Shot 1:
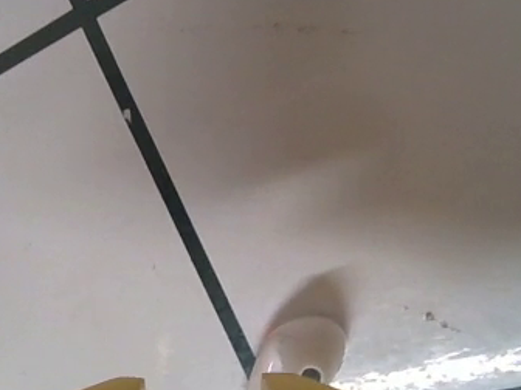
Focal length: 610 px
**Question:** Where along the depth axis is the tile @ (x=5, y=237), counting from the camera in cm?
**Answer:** 14.2 cm

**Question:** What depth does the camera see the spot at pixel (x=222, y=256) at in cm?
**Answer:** 12.8 cm

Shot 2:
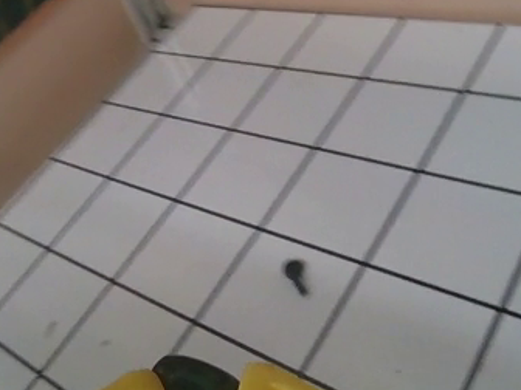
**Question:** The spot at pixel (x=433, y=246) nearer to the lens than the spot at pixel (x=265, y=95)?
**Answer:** yes

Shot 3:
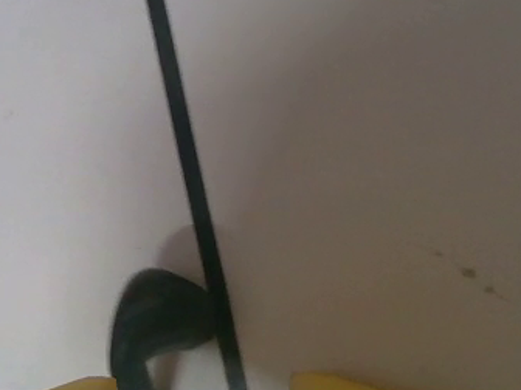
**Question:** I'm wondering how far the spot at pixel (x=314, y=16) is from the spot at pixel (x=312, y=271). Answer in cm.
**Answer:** 3.7 cm

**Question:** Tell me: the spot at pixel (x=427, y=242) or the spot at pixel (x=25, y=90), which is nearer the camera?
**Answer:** the spot at pixel (x=427, y=242)

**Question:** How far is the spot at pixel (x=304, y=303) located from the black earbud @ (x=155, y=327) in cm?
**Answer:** 2.5 cm

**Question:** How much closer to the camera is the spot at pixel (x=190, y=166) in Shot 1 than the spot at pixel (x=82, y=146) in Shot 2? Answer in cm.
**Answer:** 57.6 cm

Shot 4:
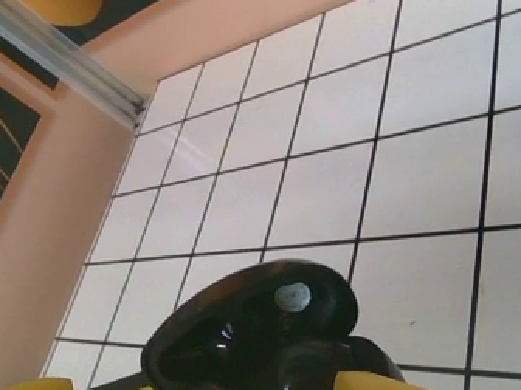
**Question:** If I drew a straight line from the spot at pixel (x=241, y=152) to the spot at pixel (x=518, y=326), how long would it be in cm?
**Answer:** 35.6 cm

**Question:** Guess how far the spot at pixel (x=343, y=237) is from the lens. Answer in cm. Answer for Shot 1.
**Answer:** 12.0 cm

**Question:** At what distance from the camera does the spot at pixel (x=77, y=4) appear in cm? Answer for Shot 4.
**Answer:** 79.0 cm

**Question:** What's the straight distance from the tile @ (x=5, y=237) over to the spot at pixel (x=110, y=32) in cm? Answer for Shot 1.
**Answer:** 5.8 cm

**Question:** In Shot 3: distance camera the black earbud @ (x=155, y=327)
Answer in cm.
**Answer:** 9.9 cm

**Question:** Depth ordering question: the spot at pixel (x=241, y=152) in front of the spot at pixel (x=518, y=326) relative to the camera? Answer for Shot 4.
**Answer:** no

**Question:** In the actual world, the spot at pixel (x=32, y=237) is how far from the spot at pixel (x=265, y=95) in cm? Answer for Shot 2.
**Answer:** 29.0 cm

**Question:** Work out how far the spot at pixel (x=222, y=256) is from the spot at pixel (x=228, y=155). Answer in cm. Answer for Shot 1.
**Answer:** 2.2 cm

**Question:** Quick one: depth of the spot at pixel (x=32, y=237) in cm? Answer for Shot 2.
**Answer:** 62.0 cm

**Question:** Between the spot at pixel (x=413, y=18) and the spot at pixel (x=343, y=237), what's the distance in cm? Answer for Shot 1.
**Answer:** 4.2 cm

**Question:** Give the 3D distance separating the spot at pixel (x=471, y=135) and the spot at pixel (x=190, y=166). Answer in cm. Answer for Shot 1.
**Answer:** 5.2 cm

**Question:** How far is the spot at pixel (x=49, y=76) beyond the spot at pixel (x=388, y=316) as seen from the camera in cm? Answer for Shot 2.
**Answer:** 31.7 cm

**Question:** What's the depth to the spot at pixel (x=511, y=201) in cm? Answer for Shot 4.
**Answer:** 44.0 cm

